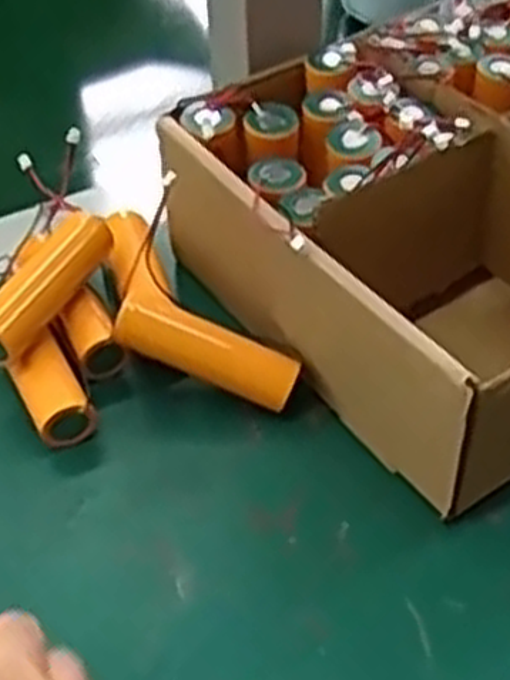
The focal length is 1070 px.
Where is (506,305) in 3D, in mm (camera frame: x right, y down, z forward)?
(111, -15, 470)

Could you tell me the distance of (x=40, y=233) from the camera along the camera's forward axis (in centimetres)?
46.3

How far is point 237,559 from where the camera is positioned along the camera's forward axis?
0.376 metres

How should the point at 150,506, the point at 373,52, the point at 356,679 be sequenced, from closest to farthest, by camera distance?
the point at 356,679, the point at 150,506, the point at 373,52

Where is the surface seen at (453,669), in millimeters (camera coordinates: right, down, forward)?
(66, 109, 343)

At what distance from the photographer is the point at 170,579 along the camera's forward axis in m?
0.373

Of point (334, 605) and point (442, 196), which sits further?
point (442, 196)

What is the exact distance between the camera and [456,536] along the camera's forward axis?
1.248 feet

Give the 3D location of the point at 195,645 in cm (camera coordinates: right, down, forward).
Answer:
(-2.0, 10.2, 35.3)

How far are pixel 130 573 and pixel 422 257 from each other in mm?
171

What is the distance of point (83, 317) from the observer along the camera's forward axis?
0.437 metres

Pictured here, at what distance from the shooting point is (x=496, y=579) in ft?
1.207

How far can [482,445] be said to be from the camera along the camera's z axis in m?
0.362

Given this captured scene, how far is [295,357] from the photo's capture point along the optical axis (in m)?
0.413

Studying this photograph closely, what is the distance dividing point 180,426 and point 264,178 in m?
0.101

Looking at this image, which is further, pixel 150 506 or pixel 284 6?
pixel 284 6

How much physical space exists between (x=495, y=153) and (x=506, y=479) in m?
0.126

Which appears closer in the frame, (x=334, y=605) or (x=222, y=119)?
(x=334, y=605)

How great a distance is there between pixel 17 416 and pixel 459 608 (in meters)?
0.184

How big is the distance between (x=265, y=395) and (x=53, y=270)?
97mm

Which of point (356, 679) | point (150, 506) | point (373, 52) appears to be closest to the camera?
point (356, 679)

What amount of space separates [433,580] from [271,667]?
2.59 inches

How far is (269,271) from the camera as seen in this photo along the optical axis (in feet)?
1.405
